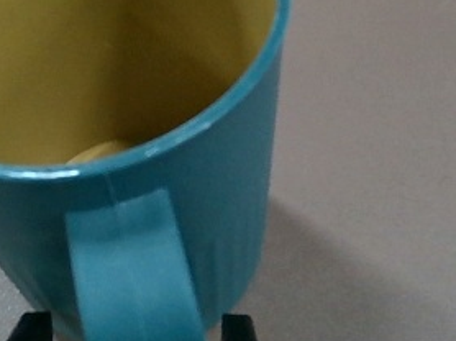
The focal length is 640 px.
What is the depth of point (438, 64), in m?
0.228
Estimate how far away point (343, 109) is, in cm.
22.0
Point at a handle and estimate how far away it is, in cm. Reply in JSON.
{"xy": [138, 305], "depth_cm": 9.7}
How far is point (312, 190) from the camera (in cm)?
20.1
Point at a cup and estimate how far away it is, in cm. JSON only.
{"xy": [72, 50], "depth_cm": 17.2}
